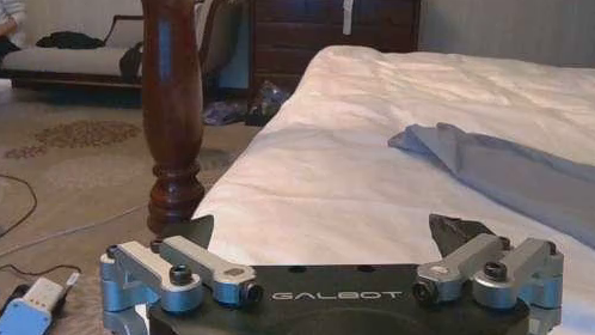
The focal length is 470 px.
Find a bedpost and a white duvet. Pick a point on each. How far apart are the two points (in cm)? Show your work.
Bedpost: at (171, 95), depth ≈ 73.9 cm
White duvet: at (317, 193), depth ≈ 43.9 cm
Difference across the image ≈ 24.0 cm
Depth difference = 73.9 − 43.9 = 30.0 cm
Total distance = √(difference across the image² + depth difference²) = √(24.0² + 30.0²) = 38.4 cm
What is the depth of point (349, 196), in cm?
43.4
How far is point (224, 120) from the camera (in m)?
3.148
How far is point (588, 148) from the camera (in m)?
0.671
